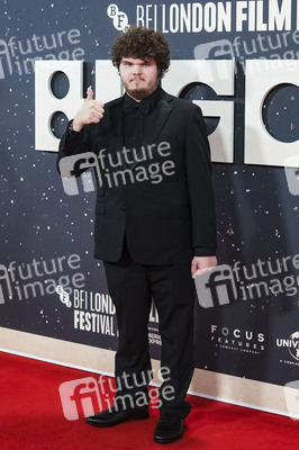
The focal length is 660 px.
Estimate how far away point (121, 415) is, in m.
3.095
